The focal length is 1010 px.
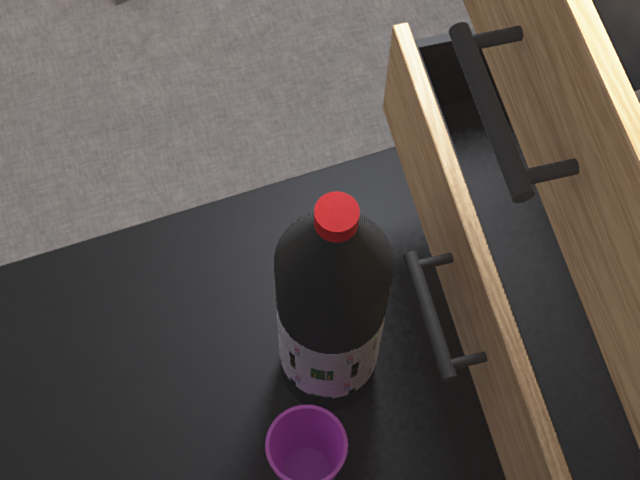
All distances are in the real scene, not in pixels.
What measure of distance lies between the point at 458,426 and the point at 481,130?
269 millimetres

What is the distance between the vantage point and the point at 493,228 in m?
0.84

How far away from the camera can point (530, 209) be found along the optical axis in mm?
847

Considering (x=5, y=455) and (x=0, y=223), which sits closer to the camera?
(x=5, y=455)

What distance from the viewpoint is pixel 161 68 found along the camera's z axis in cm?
212.7

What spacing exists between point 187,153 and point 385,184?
1064mm

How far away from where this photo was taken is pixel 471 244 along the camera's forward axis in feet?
2.31

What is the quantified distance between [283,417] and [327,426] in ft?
0.14

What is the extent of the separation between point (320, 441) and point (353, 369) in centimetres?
9.1

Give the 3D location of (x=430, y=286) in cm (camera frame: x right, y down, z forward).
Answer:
(10.7, 4.5, 98.5)

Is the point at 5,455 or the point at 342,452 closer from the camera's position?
the point at 342,452

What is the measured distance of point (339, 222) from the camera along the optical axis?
665 mm

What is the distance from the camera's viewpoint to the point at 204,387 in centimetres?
93.8

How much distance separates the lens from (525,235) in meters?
0.84

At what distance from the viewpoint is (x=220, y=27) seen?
217.5cm

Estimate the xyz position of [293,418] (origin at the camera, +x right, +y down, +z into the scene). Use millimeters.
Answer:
(-22, 149, 847)

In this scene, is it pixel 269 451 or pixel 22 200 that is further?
pixel 22 200
